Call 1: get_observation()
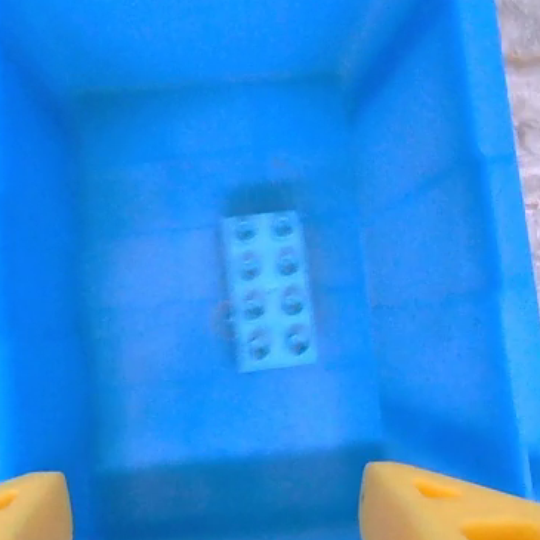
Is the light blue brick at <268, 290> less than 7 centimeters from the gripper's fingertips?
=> no
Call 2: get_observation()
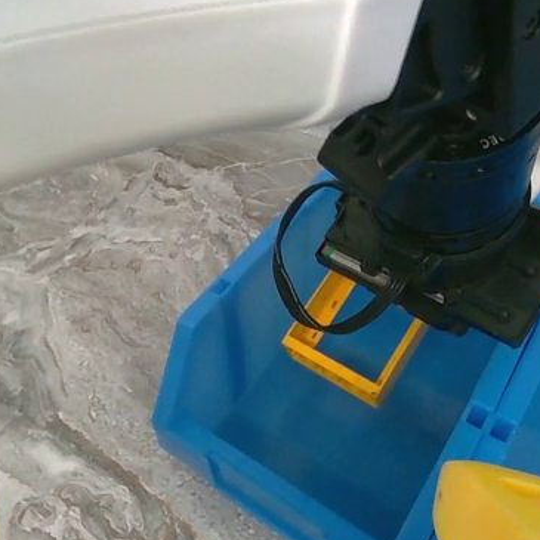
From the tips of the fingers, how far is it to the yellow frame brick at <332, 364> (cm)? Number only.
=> 28.1
